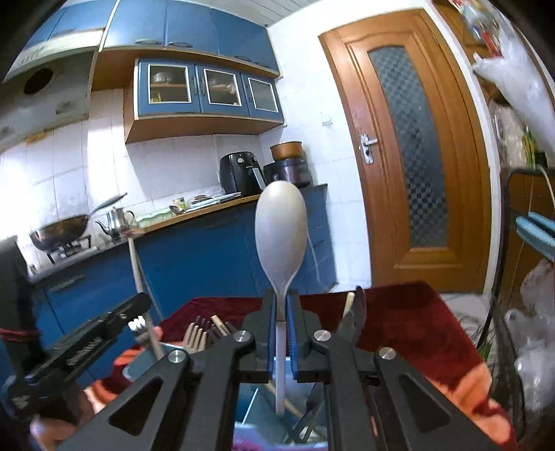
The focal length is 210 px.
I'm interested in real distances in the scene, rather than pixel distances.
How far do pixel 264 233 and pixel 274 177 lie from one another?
130.5cm

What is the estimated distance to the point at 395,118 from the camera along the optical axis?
937 millimetres

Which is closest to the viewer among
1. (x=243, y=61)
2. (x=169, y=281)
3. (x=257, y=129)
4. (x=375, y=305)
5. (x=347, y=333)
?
(x=347, y=333)

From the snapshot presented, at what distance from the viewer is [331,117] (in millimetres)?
1231

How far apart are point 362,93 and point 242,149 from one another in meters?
0.982

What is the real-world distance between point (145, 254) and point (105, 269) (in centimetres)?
15.6

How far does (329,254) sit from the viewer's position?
1527mm

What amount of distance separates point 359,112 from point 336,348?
52.56 inches

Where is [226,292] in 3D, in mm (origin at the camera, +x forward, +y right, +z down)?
(873, -220, 222)

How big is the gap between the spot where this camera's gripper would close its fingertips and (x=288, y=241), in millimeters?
37

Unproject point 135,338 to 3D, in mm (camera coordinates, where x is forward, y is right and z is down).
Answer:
(168, -148, 101)

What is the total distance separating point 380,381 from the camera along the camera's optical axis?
0.180 feet

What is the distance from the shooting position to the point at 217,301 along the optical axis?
18.66 inches

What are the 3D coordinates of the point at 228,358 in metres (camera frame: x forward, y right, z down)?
(0.066, -0.018, 0.042)

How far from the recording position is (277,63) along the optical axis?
4.153ft

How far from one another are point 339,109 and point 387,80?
0.403m

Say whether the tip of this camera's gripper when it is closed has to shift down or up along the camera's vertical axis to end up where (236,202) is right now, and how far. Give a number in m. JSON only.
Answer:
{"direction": "up", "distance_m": 0.198}

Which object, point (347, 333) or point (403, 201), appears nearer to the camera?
point (347, 333)

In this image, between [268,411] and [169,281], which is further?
[169,281]

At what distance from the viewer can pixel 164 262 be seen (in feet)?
2.206

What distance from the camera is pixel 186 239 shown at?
29.00 inches

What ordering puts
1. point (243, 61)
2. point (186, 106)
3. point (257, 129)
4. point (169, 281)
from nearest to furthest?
point (169, 281) < point (186, 106) < point (243, 61) < point (257, 129)

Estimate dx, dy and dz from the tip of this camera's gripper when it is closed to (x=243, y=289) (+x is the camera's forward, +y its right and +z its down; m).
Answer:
(0.813, -0.159, 0.184)

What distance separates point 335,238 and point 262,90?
1244mm

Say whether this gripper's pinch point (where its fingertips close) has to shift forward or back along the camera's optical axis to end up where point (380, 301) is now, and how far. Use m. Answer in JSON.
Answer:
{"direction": "forward", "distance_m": 0.213}

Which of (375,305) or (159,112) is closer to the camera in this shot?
(375,305)

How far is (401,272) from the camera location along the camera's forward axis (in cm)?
118.5
